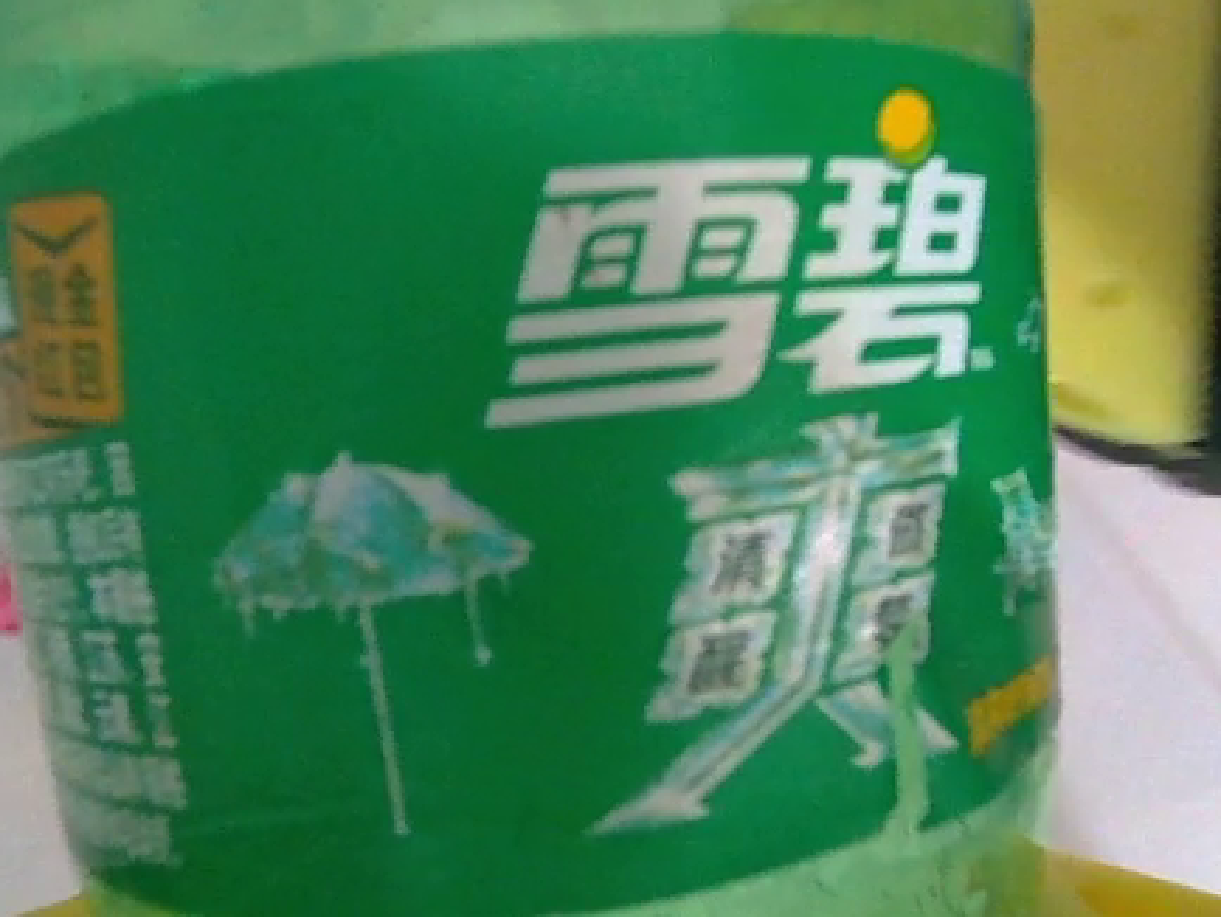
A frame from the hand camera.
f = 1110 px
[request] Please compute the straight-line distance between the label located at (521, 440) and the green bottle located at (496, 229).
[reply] Somewhere around 10 millimetres.
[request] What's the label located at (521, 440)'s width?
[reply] Just about 41 millimetres.
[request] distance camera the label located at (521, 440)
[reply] That's 53 millimetres.
